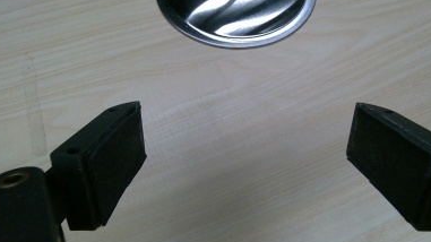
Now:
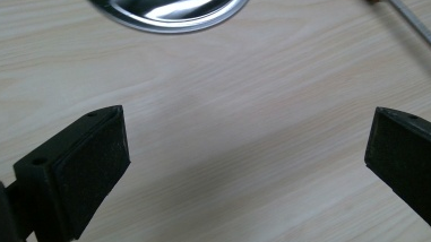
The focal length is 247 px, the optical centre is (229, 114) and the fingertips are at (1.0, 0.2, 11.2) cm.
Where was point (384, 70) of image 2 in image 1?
out of view
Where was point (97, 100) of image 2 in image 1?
[183, 107]
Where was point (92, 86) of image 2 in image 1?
[177, 95]
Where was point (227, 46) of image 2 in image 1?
[294, 58]
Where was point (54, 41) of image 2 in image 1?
[144, 57]
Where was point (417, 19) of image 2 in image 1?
out of view
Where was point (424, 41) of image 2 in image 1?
out of view
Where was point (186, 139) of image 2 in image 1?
[263, 142]
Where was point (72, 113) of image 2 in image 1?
[161, 120]
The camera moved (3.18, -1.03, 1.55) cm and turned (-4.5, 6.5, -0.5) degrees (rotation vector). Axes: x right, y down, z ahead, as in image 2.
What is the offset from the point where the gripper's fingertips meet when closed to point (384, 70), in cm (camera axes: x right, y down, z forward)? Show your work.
Match in image 1: out of view, so can't triangulate
Estimated depth ≈ 19.7 cm
Right of the camera ≈ 12.5 cm
Down from the camera ≈ -3.6 cm
From the fingertips = (right, down, depth) − fingertips = (12.5, -3.6, 19.7) − (1.0, 0.2, 11.2) = (11.5, -3.8, 8.5) cm
Between the fingers? no
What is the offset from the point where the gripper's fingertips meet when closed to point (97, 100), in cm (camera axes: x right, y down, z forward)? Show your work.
Match in image 1: (183, 107)
Lens distortion: small
Without the rotation = (183, 107) rotated by (4.5, -6.5, 0.5) degrees = (153, 86)
Parallax in x = 153 − 97 = 56 px
Pixels from centre = 153 − 229 = -76 px
Depth = (focal length × move right − pixels from centre × move ahead) ÷ parallax = (247 × 3.18 − (-76) × 1.55) ÷ 56 = (785.46 − (-117.8)) ÷ 56 = 903.26 ÷ 56 = 16.1 cm
Right of the camera = (x − centre x) × depth ÷ focal length = (97 − 229) × 16.1 ÷ 247 = -8.6 cm
Down from the camera = (y − centre y) × depth ÷ focal length = (100 − 114) × 16.1 ÷ 247 = -0.9 cm
From the fingertips = (right, down, depth) − fingertips = (-8.6, -0.9, 16.1) − (1.0, 0.2, 11.2) = (-9.6, -1.1, 4.9) cm
Between the fingers? no
